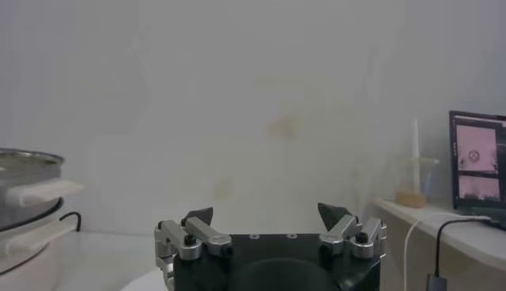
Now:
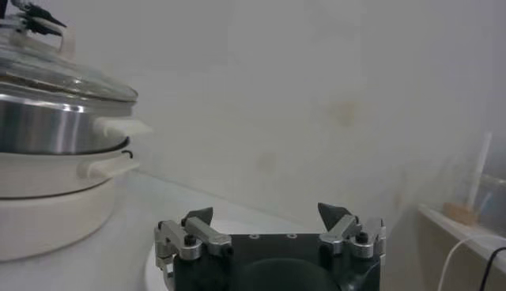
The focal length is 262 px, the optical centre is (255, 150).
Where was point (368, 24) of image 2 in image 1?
[288, 44]
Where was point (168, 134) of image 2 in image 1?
[115, 184]
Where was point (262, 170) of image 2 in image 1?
[220, 199]
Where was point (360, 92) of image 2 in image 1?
[296, 106]
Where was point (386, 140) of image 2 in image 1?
[330, 145]
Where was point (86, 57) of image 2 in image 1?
[11, 123]
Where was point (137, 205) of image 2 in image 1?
[88, 269]
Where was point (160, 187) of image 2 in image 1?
[116, 242]
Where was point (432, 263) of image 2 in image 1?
[402, 251]
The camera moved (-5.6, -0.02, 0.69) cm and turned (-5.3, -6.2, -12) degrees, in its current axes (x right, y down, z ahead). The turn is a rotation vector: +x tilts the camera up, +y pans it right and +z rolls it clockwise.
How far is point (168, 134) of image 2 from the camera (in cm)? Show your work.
Match in image 1: (115, 184)
Lens distortion: small
With the camera's turn undone = (115, 184) rotated by (5.3, 6.2, 12) degrees = (148, 133)
Shift in x = 148 - 168 = -20 px
Pixels from centre = 148 - 255 = -107 px
Depth = (focal length · move right - pixels from centre · move ahead) / shift = (262 · (-5.6) - (-107) · 0.69) / (-20) = (-1467.2 - (-73.83)) / (-20) = -1393.37 / (-20) = 69.7 cm
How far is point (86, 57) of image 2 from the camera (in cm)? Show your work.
Match in image 1: (11, 123)
Lens distortion: small
With the camera's turn undone = (11, 123) rotated by (5.3, 6.2, 12) degrees = (67, 57)
Shift in x = 67 - 86 = -19 px
Pixels from centre = 67 - 255 = -188 px
Depth = (focal length · move right - pixels from centre · move ahead) / shift = (262 · (-5.6) - (-188) · 0.69) / (-19) = (-1467.2 - (-129.72)) / (-19) = -1337.48 / (-19) = 70.4 cm
